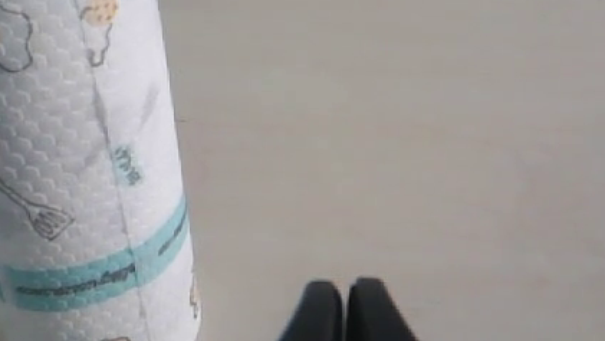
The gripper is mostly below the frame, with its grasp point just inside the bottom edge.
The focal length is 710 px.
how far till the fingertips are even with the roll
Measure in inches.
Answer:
4.2
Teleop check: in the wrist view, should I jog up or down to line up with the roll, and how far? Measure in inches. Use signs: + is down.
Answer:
-0.3
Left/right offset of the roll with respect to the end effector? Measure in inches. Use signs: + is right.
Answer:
-3.5
